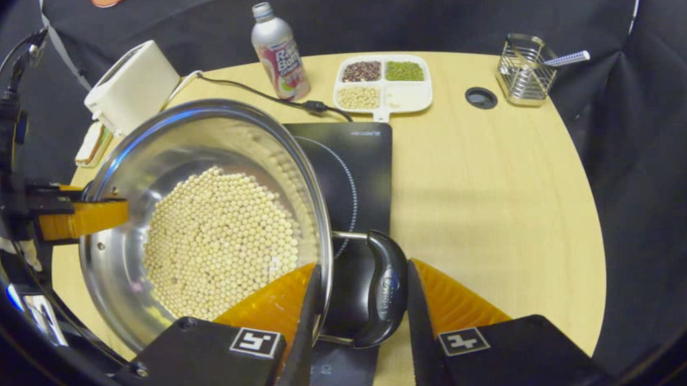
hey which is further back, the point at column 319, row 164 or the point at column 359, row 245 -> The point at column 319, row 164
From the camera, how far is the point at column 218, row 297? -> 19.7 centimeters
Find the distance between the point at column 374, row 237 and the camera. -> 15.2 centimeters
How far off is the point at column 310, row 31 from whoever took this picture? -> 52.3 centimeters
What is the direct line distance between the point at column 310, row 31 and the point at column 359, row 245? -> 57.0 centimeters
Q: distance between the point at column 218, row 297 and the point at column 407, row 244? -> 19.9 centimeters
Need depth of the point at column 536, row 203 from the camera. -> 26.3 centimeters
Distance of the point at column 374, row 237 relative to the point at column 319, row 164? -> 16.9 centimeters
